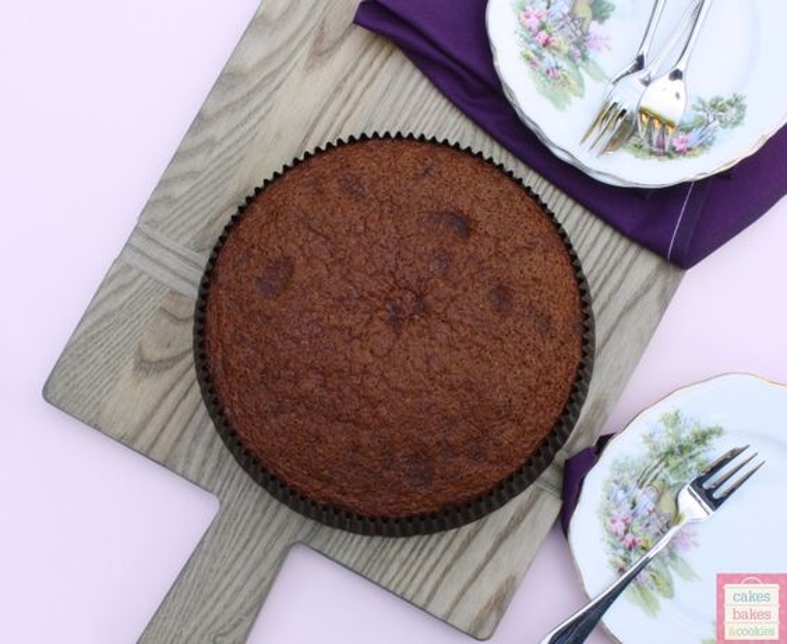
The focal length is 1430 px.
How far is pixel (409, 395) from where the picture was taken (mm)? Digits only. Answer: 738
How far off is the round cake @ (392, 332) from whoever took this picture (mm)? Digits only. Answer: 740
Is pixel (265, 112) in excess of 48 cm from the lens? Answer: yep
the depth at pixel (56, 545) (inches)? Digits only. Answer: 35.3
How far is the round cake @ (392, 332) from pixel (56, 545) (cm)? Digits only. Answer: 29.6
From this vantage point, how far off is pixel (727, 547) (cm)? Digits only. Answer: 84.8
